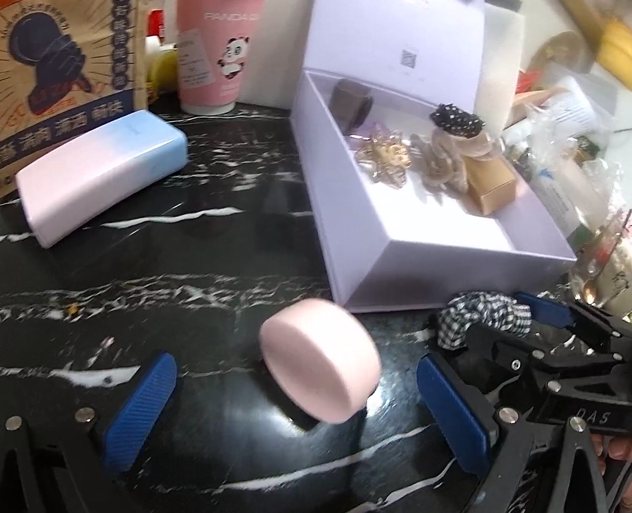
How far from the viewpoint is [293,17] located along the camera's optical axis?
0.739 ft

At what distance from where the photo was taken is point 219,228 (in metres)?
0.171

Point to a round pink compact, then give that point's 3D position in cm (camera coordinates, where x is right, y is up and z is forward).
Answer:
[319, 359], at (0.1, -3.4, 9.0)

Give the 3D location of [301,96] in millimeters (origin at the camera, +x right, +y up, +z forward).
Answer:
(-12, 153, 248)

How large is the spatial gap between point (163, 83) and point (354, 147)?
0.226 m

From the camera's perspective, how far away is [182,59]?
20.3cm

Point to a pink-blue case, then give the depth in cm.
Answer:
(101, 174), 13.4 cm

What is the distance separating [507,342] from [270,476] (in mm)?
134

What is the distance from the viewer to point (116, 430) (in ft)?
0.183

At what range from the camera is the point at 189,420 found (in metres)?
0.102

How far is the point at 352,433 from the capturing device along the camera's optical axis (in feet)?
0.388

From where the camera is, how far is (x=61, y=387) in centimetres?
8.6

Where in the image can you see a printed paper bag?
(44, 56)

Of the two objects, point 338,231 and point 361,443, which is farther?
point 338,231

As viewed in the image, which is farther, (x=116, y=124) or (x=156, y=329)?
(x=116, y=124)

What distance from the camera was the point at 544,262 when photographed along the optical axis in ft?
0.547

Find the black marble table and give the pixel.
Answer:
(199, 280)

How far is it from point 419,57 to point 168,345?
0.357 m

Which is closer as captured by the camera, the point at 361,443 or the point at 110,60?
the point at 361,443

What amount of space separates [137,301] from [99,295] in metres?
0.024

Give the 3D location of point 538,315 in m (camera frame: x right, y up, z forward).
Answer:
(0.178, -0.044, 0.179)
